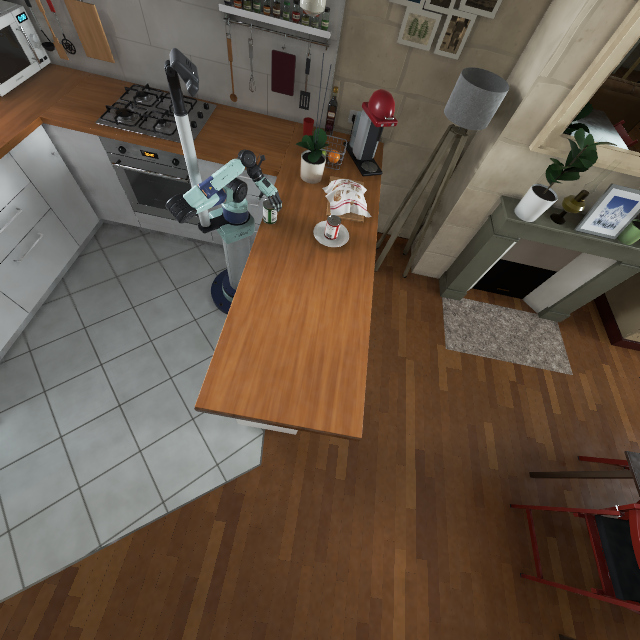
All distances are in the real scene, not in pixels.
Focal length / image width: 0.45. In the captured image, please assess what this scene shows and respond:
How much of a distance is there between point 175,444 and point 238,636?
1.008m

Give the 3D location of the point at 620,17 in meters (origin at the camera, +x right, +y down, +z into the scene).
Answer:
(1.303, -1.311, 1.330)

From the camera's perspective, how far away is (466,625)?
1.670 m

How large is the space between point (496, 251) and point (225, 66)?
2.250m

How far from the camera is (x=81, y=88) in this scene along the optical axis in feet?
6.671

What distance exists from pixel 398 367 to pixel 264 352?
1.390m

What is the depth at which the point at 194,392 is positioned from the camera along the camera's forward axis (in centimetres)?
206.3

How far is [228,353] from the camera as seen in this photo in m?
1.277

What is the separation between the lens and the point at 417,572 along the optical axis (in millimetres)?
1755

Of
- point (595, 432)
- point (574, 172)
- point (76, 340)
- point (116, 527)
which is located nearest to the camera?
point (116, 527)

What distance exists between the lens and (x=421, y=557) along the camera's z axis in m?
1.793

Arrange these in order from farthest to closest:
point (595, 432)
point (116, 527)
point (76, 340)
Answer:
point (595, 432) > point (76, 340) > point (116, 527)

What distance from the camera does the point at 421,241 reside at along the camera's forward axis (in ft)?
8.267

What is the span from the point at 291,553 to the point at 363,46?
116.14 inches

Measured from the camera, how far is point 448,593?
172.8 cm

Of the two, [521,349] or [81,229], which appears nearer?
[81,229]

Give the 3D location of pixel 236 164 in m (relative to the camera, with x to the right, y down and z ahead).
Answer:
(-0.378, -0.704, 1.389)

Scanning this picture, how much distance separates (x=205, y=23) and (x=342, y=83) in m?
0.871

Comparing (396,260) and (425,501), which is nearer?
(425,501)

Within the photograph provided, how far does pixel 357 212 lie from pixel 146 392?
1.766 m

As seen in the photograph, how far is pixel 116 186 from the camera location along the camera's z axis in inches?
87.77

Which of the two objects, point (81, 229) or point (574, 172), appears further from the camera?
point (81, 229)

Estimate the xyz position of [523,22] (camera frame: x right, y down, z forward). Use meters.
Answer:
(1.082, -1.581, 1.631)
